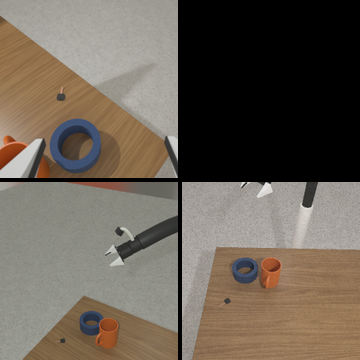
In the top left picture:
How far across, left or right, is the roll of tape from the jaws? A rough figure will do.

Estimate: 86 mm to the left.

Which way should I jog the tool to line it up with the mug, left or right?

Confirmed: left.

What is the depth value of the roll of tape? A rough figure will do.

It's about 423 mm away.

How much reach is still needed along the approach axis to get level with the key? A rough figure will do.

Looks like 348 mm.

